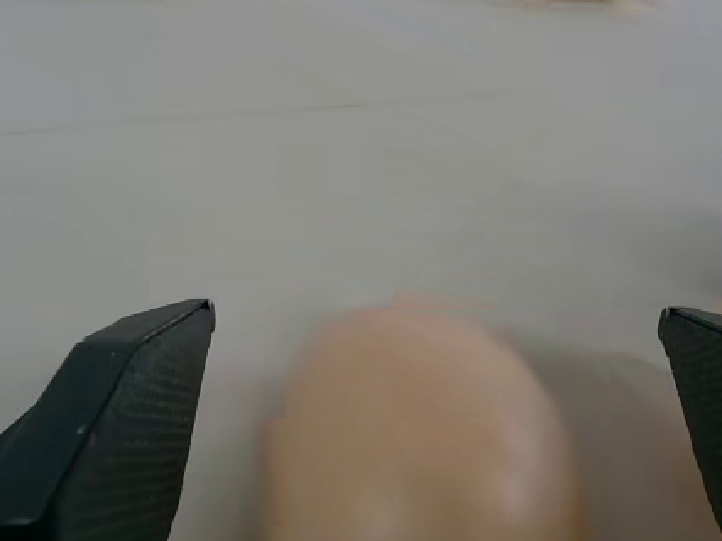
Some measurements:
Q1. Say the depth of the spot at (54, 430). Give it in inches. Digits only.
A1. 2.5

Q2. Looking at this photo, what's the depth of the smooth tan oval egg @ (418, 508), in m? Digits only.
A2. 0.080

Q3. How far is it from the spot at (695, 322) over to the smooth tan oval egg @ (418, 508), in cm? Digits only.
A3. 4.7

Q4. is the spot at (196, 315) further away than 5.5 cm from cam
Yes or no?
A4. Yes

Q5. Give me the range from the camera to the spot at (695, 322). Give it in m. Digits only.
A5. 0.091

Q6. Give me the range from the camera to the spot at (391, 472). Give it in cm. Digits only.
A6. 8.3

